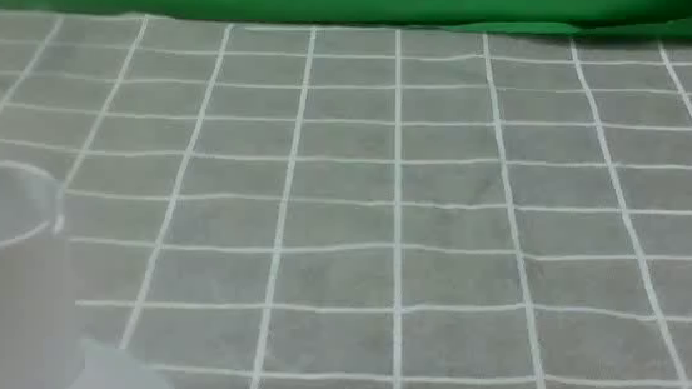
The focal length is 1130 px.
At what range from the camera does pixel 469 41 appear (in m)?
0.65

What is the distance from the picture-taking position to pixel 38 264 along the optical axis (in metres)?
0.31

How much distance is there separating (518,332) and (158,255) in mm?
147

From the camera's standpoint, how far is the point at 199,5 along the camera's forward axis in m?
0.67

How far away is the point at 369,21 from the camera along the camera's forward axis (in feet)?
2.18

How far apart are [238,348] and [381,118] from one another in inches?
7.56

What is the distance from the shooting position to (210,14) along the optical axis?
2.187 ft

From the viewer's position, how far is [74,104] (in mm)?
572

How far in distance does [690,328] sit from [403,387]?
112 millimetres

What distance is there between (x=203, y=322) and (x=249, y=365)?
3.2 cm

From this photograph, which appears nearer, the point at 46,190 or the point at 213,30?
the point at 46,190

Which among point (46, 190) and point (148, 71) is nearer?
point (46, 190)

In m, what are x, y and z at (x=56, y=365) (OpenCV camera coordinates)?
(-0.083, 0.050, 0.328)

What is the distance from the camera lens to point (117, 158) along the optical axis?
525 millimetres

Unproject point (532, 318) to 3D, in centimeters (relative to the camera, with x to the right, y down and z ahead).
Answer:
(6.9, 4.6, 41.6)

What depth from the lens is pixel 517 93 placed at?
58.8 cm

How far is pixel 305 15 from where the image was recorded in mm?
663

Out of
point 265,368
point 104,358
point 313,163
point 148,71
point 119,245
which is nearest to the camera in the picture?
point 104,358

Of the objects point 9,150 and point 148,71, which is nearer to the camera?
point 9,150

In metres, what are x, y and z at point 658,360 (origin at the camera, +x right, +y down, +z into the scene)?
(0.110, 0.059, 0.395)

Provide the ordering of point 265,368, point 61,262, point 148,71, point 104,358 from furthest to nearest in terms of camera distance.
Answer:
point 148,71, point 265,368, point 104,358, point 61,262

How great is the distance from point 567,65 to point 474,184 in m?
0.14
